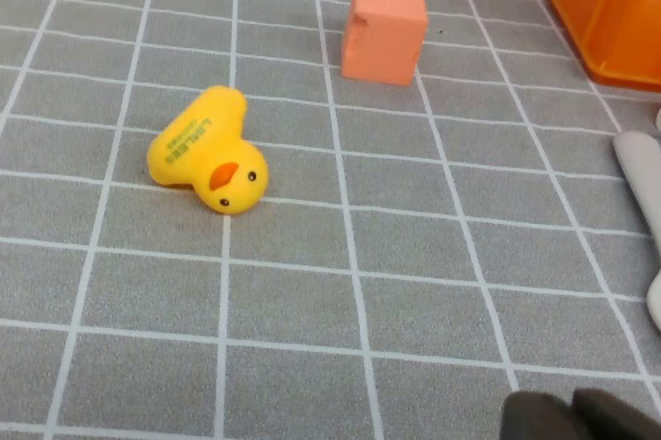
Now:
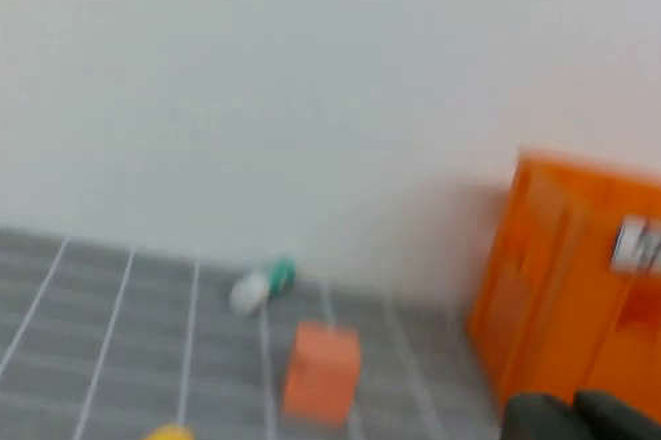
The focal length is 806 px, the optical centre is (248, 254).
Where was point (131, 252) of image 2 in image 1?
out of view
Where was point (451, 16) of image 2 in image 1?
out of view
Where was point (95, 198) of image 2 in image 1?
out of view
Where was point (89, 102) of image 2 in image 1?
out of view
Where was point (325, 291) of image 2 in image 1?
out of view
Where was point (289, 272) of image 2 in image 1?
out of view
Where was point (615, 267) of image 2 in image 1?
out of view
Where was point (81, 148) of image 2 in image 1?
out of view
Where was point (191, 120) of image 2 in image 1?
out of view
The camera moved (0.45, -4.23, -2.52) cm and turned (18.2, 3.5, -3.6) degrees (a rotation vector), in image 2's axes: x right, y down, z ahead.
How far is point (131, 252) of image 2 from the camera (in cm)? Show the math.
Same point in image 1: out of view, so can't triangulate
Depth by eye ≈ 60.0 cm
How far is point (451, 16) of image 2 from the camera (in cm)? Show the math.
Same point in image 1: out of view, so can't triangulate
Depth by eye ≈ 54.4 cm
